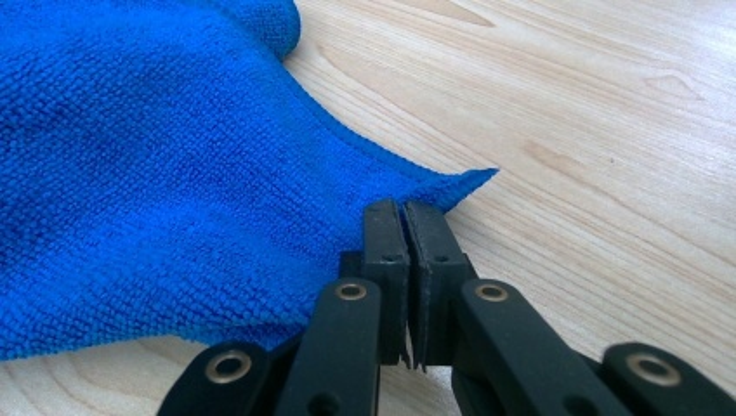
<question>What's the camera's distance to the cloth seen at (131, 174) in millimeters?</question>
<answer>roughly 93 millimeters</answer>
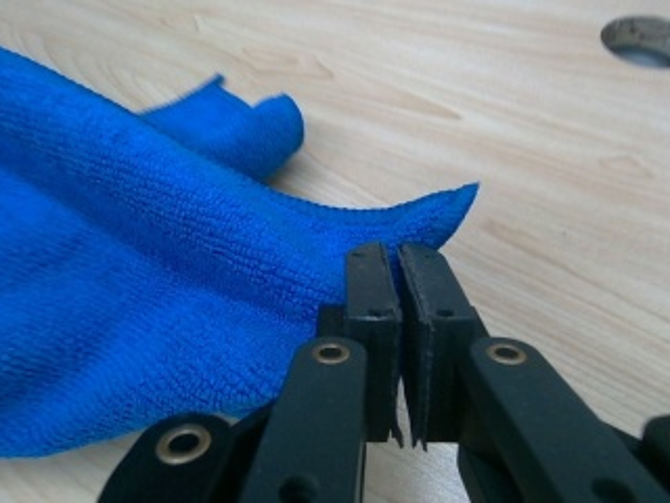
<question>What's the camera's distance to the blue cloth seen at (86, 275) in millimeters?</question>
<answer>roughly 160 millimeters</answer>
